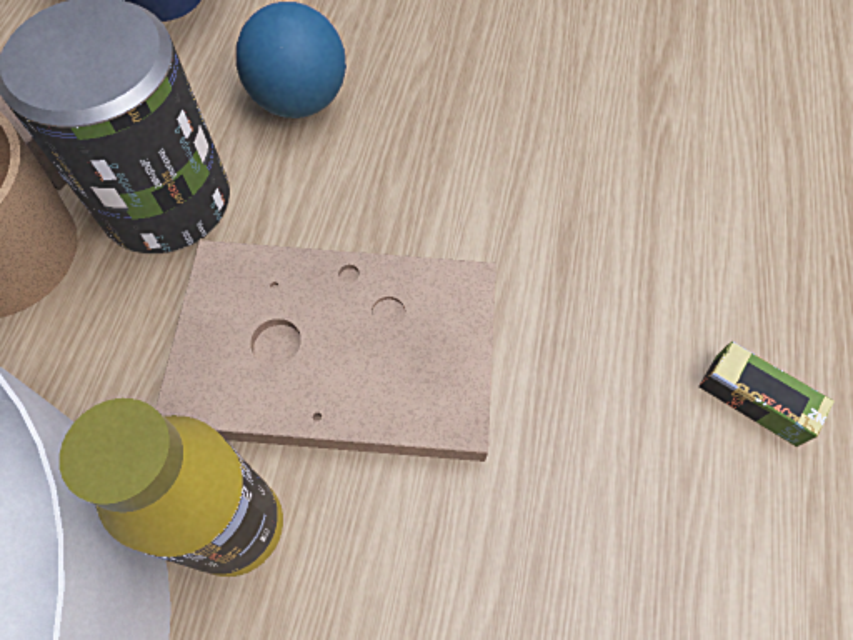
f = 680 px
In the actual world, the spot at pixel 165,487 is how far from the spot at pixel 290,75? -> 0.250m
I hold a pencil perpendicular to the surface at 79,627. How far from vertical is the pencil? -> 89 degrees
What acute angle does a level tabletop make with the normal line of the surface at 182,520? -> 20 degrees
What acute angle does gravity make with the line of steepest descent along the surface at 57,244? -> 6 degrees
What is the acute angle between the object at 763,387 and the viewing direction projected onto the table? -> 56 degrees
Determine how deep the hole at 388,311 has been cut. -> 0.003m
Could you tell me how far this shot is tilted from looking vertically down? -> 25 degrees
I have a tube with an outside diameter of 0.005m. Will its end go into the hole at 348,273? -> Yes
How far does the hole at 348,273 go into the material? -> 0.005m
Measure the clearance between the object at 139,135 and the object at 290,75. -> 0.036m
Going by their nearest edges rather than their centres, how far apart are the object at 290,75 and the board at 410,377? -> 0.085m
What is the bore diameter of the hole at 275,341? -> 0.025m
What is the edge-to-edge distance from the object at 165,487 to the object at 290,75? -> 0.201m
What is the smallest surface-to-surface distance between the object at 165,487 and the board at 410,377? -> 0.016m
